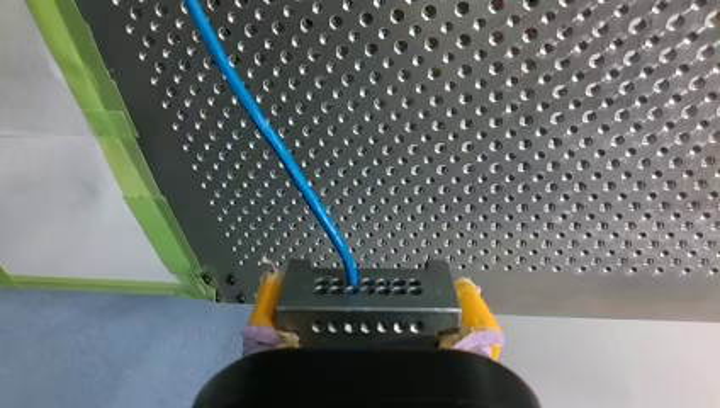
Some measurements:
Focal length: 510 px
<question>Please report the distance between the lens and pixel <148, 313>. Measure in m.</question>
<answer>0.711 meters</answer>
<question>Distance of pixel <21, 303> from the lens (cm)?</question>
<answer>71.4 centimeters</answer>
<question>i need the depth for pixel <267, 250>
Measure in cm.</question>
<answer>50.0 centimeters</answer>
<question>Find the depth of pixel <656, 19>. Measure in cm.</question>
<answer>29.7 centimeters</answer>
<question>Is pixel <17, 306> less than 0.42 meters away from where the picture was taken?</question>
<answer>No</answer>
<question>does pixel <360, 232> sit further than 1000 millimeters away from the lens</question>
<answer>No</answer>
